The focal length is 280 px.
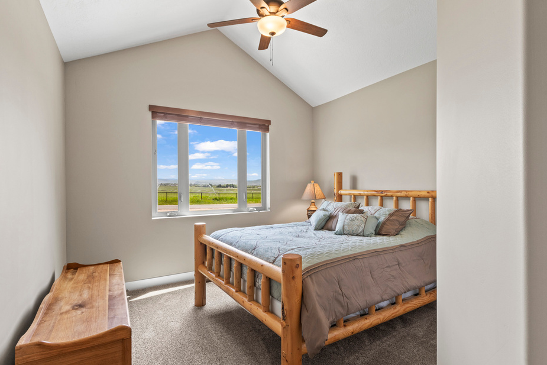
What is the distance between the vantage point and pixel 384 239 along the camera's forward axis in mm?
2343

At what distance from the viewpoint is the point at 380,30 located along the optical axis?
2.88m

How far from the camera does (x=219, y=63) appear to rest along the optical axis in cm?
377

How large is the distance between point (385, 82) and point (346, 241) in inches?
90.1

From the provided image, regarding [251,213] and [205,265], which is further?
[251,213]

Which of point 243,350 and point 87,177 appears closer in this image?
point 243,350

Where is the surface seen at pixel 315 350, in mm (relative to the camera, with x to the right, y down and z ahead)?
(224, 896, 1471)

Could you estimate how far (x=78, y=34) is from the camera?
2389mm

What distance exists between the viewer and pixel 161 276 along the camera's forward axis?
3.33 metres

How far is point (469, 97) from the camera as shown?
3.21 ft

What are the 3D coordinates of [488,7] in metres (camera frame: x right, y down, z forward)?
(0.69, -0.56, 0.91)

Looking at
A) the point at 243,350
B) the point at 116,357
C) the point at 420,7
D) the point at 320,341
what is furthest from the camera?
the point at 420,7

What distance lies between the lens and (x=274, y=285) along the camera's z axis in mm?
1755

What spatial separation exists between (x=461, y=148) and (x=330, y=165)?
3.33 meters

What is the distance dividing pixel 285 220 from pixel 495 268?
348 cm

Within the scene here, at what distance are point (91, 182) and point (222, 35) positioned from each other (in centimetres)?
249

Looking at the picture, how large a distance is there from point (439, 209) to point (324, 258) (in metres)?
0.82

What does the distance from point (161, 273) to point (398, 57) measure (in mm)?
3689

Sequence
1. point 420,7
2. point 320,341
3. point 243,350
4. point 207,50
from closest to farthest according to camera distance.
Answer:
point 320,341
point 243,350
point 420,7
point 207,50

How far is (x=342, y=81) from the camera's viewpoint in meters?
3.81

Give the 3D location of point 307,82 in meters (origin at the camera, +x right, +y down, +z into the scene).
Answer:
(0.49, -1.45, 4.10)

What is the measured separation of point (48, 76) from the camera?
206 cm

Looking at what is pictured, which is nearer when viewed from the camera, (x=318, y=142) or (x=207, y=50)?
(x=207, y=50)
